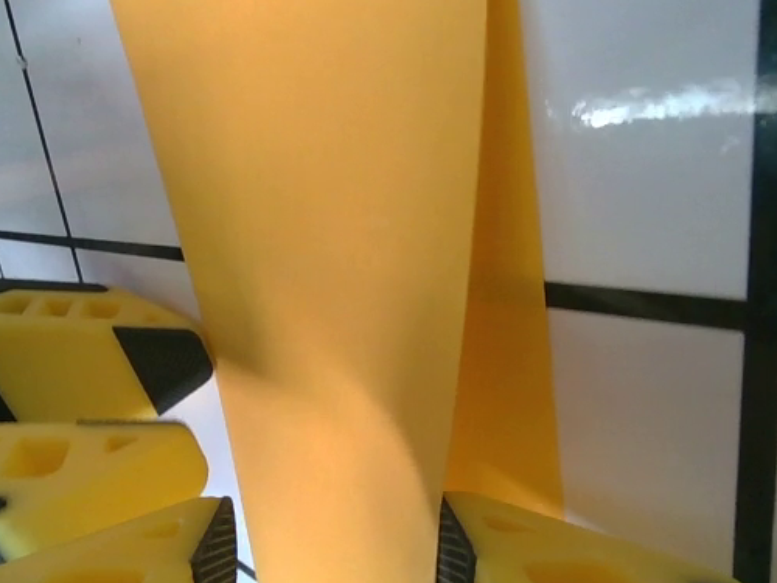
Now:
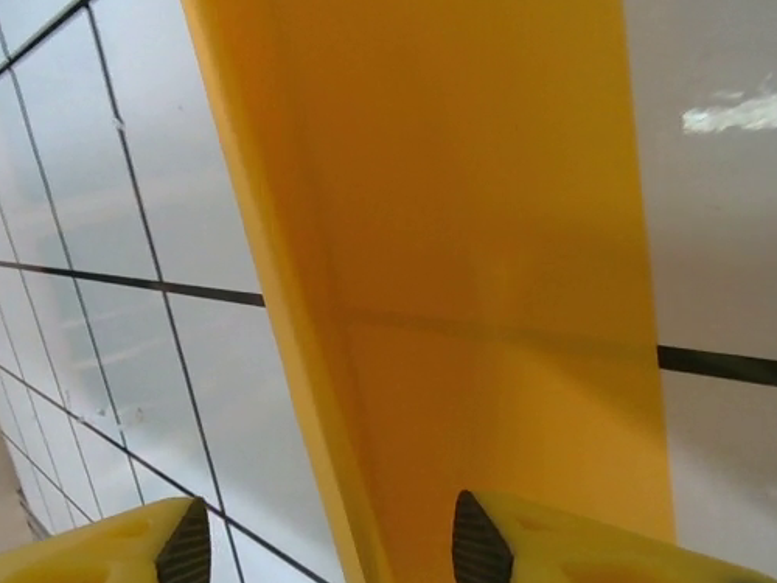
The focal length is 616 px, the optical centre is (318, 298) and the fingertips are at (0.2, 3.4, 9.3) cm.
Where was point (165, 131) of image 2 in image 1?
[66, 70]
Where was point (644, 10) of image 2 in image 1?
out of view
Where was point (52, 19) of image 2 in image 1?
out of view
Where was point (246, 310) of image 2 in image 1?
[163, 264]
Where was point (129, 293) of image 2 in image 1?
[41, 248]
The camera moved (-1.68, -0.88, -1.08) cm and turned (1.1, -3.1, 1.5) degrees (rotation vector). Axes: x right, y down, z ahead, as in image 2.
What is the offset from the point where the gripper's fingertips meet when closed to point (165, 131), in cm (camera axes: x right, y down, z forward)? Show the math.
In image 1: (66, 70)
Lens distortion: small
Without the rotation = (66, 70) rotated by (-1.1, 3.1, -1.5) degrees = (100, 94)
Shift in x = 100 - 165 = -65 px
Pixels from centre = 100 - 318 = -218 px
Depth = (focal length · move right - pixels from centre · move ahead) / shift = (616 · (-1.68) - (-218) · (-1.08)) / (-65) = (-1034.88 - 235.44) / (-65) = -1270.32 / (-65) = 19.5 cm
Right of the camera = (x - centre x) · depth / focal length = (165 - 318) · 19.5 / 616 = -4.8 cm
Down from the camera = (y - centre y) · depth / focal length = (131 - 298) · 19.5 / 616 = -5.3 cm
Offset = (right, down, depth) - fingertips = (-4.8, -5.3, 19.5) - (0.2, 3.4, 9.3) = (-5.0, -8.7, 10.2) cm
Would closing now pinch that exact spot? no
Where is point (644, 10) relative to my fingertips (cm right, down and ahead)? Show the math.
In image 1: out of view, so can't triangulate
Depth by eye ≈ 8.2 cm
Right of the camera = (x - centre x) · depth / focal length = (644 - 318) · 8.2 / 616 = 4.3 cm
Down from the camera = (y - centre y) · depth / focal length = (10 - 298) · 8.2 / 616 = -3.8 cm
Offset = (right, down, depth) - fingertips = (4.3, -3.8, 8.2) - (0.2, 3.4, 9.3) = (4.1, -7.2, -1.1) cm
Would closing now pinch that exact spot? no
